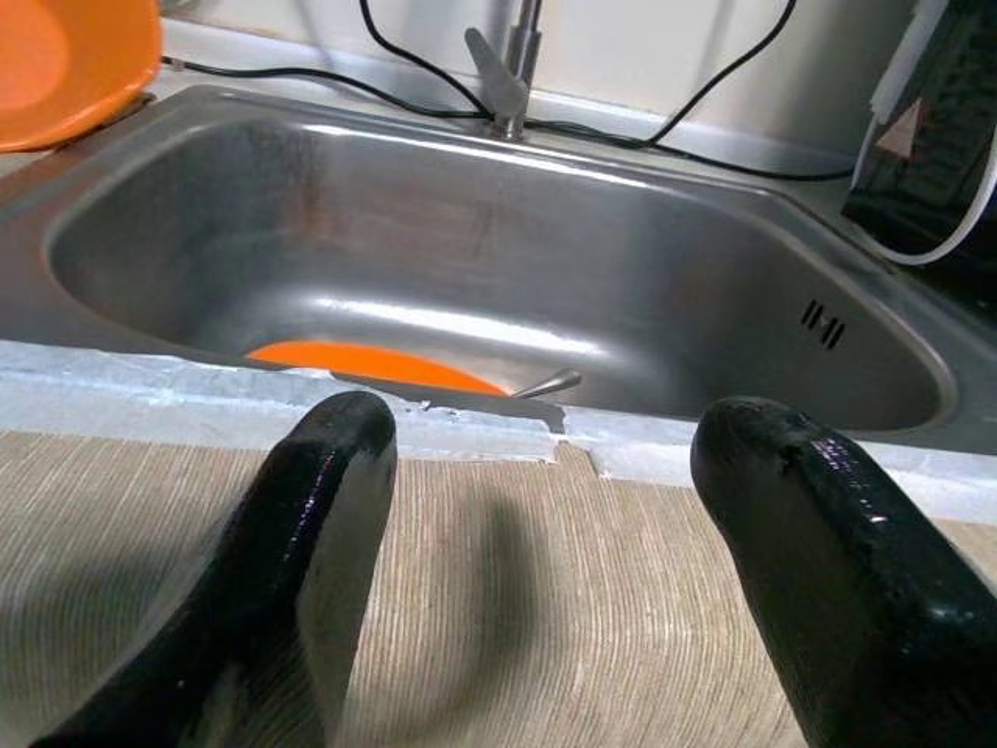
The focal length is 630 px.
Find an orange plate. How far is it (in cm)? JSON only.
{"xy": [399, 365], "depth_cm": 49.5}
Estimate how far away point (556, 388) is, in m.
0.559
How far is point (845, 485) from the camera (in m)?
0.071
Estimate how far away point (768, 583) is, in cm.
8.2
